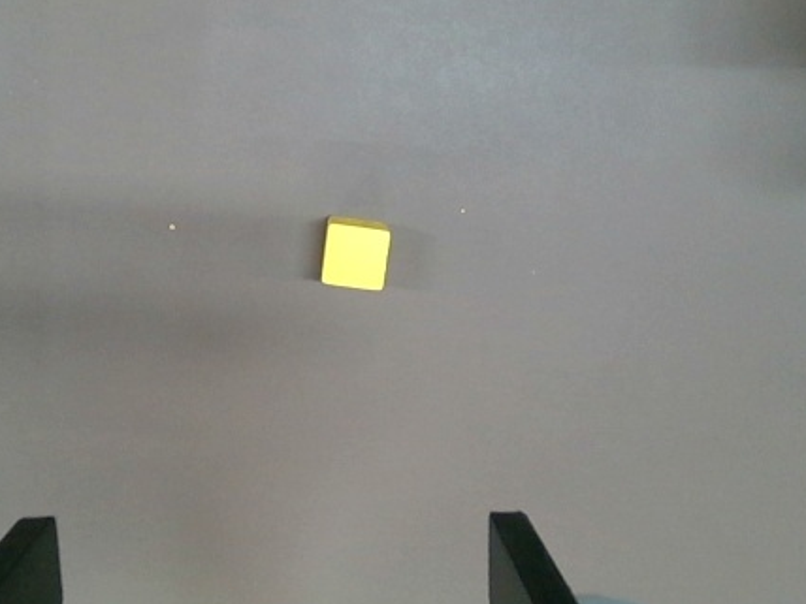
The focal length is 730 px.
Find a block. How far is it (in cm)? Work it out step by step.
Position in the image: (354, 254)
Opposite edges: (349, 289), (358, 218)
Size in the image = √((358 − 349)² + (289 − 218)²) = 72 px
True size ≈ 5.6 cm
Distance = focal length × true size ÷ size in the image = 730 × 5.6 ÷ 72 = 56.8 cm
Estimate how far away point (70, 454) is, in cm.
66.5
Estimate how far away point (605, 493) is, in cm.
66.0
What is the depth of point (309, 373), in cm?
64.3
